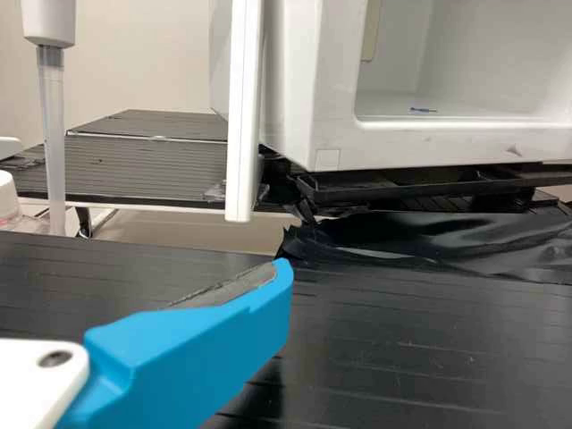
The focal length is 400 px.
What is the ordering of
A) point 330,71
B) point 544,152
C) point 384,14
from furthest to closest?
point 384,14 → point 544,152 → point 330,71

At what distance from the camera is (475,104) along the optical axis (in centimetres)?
51.9

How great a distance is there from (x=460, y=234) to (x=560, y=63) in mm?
229

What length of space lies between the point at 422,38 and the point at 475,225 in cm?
35.2

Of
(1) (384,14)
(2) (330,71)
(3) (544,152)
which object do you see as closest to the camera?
(2) (330,71)

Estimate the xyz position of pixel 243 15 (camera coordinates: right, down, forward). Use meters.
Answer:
(-0.027, -0.125, 0.255)

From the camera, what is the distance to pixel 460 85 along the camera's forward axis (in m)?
0.537

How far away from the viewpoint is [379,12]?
1.840 ft

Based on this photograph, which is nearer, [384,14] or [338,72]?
[338,72]

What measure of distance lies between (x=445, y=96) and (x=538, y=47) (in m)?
0.133

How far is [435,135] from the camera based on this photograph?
1.083 ft

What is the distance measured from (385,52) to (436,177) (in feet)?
0.956

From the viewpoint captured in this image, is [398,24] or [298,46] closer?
[298,46]

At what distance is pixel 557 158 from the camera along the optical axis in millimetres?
404

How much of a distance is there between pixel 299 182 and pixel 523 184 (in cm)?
21.5

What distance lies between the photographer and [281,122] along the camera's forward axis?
334 millimetres

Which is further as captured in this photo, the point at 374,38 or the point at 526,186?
the point at 374,38

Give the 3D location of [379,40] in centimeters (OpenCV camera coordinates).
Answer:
(13.3, -24.7, 57.6)

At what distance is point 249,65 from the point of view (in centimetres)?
26.3

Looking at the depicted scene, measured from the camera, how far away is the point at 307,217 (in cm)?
35.5

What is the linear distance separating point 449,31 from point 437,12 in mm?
39

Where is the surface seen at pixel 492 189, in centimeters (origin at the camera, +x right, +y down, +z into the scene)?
(18.6, -2.2, 36.5)

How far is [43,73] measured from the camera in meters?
0.295
